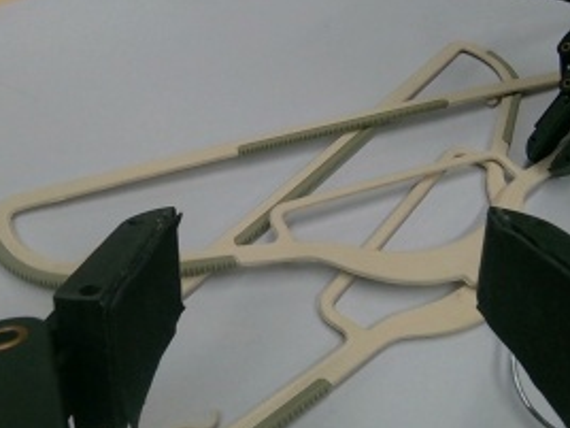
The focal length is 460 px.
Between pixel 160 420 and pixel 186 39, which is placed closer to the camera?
pixel 160 420

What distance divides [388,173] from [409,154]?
24 mm

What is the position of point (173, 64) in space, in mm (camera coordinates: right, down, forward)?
(-82, -110, 338)

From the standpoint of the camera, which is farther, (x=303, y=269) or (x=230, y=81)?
(x=230, y=81)

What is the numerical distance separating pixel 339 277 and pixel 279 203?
0.180ft

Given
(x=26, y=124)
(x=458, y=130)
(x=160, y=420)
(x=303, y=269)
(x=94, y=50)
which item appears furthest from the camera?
(x=94, y=50)

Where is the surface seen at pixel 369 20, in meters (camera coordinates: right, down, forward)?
(0.074, -0.170, 0.404)

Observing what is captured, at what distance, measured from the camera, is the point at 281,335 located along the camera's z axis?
201 millimetres

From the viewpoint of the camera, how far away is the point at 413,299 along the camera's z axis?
21.8cm

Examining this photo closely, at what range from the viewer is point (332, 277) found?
8.74 inches

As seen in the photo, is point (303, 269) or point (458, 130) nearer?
point (303, 269)

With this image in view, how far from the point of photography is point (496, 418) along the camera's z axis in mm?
183

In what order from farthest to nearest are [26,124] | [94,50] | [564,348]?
[94,50] → [26,124] → [564,348]

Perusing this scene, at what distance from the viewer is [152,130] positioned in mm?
287

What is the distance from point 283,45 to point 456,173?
17.5cm

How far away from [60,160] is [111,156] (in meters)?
0.029

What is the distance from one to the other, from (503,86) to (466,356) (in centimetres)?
22.3

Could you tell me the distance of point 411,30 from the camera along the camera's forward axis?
1.294ft

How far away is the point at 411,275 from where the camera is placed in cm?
22.5

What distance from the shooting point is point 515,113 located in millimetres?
319

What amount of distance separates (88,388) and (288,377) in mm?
128

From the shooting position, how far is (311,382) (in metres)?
0.186

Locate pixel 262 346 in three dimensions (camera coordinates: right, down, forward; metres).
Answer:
(-0.009, 0.056, 0.197)
